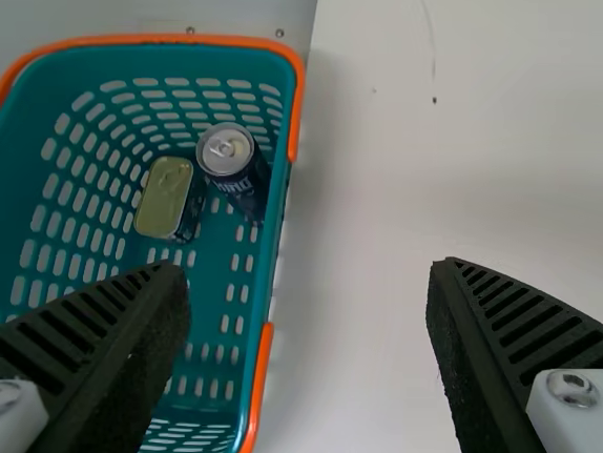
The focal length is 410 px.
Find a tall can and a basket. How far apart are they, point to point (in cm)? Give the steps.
Tall can: at (229, 156), depth ≈ 37.3 cm
Basket: at (99, 105), depth ≈ 43.3 cm
Offset in the image plane ≈ 16.9 cm
Depth offset = 43.3 - 37.3 = 6.0 cm
Straight-line distance = √(offset in the image plane² + depth offset²) = √(16.9² + 6.0²) = 17.9 cm
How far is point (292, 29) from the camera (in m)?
0.598
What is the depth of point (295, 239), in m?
0.363
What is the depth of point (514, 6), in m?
0.414
